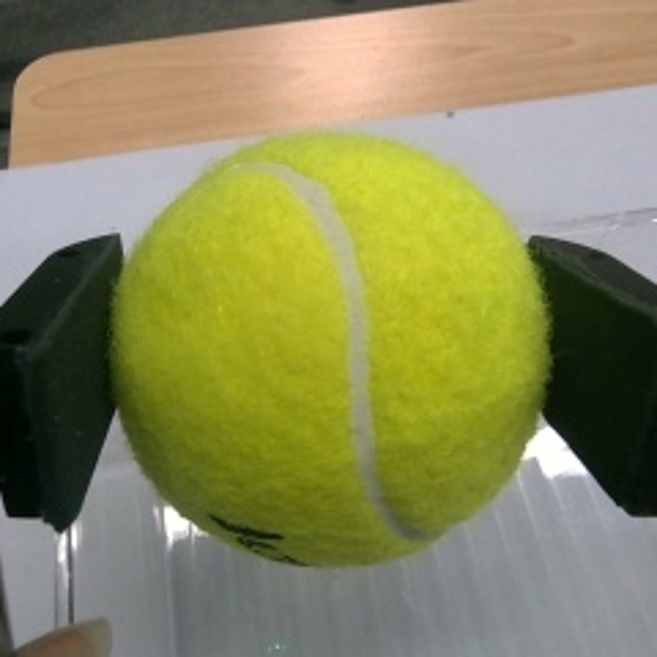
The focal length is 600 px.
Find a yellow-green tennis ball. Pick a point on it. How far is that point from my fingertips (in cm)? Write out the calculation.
Where the fingertips would meet: pixel (310, 303), depth ≈ 10.8 cm
Yellow-green tennis ball: pixel (329, 359), depth ≈ 7.6 cm
Forward = object depth - fingertip depth = 7.6 - 10.8 = -3.2 cm
Right of the fingertips ≈ 0.1 cm
Down from the fingertips ≈ 0.9 cm
Distance = √(forward² + right² + down²) = √((-3.2)² + 0.1² + 0.9²) = 3.3 cm
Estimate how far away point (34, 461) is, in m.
0.079
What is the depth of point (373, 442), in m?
0.078
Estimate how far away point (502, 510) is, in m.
0.179
